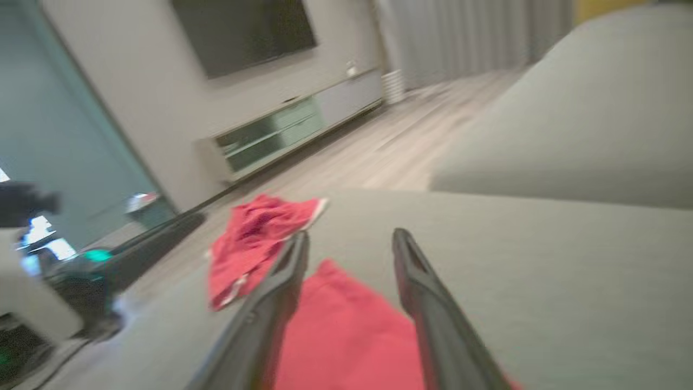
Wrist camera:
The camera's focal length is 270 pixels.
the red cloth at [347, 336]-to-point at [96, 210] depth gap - 1.85 metres.
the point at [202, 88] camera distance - 2.11 metres.
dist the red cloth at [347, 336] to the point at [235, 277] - 0.23 metres.
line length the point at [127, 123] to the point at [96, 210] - 0.77 metres.
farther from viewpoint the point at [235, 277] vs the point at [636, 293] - The point at [235, 277].
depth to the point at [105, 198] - 2.06 metres.
